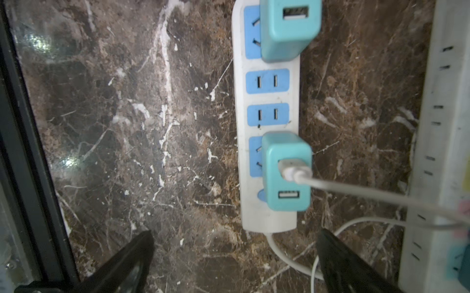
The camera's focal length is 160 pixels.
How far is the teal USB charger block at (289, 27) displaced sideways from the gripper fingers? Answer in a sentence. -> The side-to-side move that centers the gripper on the teal USB charger block at (289, 27) is 2.8 cm right.
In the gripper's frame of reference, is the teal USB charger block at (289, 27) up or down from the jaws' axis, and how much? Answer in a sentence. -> In the tool frame, the up-or-down offset from the tool line to the teal USB charger block at (289, 27) is 9.9 cm up.
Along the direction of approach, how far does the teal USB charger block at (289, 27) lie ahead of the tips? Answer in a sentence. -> The gripper's remaining advance to be level with the teal USB charger block at (289, 27) is 3.5 cm.
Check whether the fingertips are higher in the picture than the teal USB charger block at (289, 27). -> No.
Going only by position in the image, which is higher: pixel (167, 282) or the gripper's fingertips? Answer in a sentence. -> The gripper's fingertips are higher in the image.
